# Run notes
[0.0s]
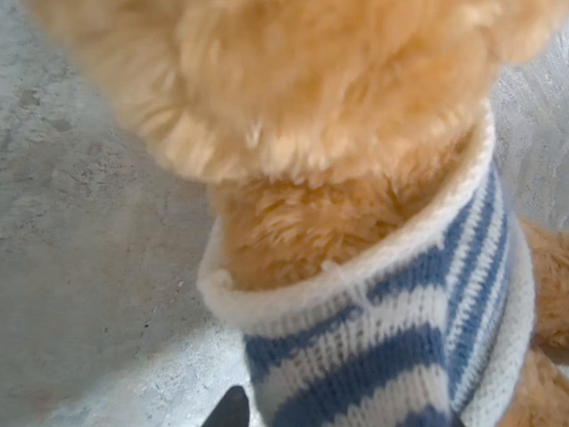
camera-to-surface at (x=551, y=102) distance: 0.286 metres
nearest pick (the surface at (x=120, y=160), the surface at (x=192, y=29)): the surface at (x=192, y=29)
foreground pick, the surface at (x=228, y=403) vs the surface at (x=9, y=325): the surface at (x=228, y=403)
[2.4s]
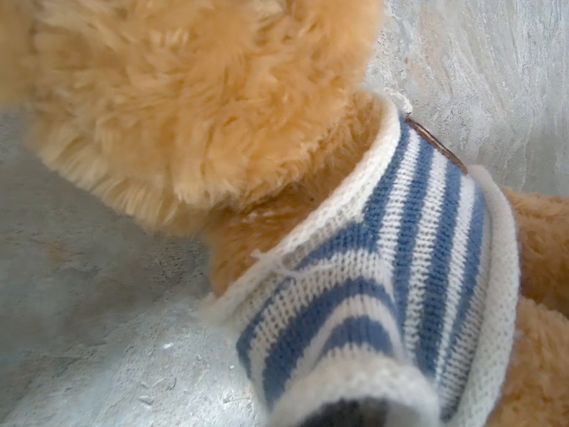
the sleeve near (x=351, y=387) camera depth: 0.072 metres
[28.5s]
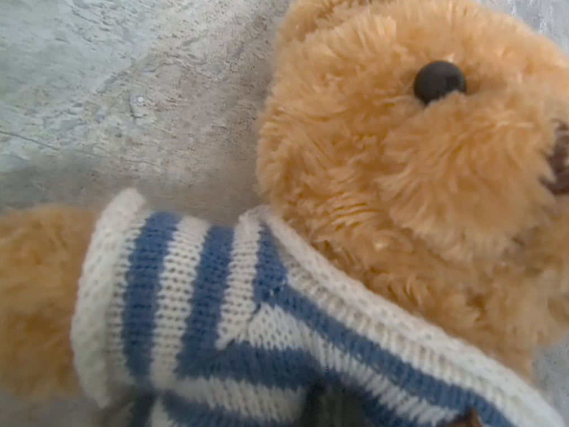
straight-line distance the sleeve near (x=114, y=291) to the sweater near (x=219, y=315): 0.023 metres
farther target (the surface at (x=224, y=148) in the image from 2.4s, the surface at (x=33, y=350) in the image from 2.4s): the surface at (x=33, y=350) in the image from 2.4s
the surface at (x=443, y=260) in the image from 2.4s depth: 0.108 metres
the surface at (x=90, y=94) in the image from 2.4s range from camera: 0.090 metres
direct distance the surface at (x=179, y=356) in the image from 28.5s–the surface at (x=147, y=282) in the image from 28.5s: 0.017 metres
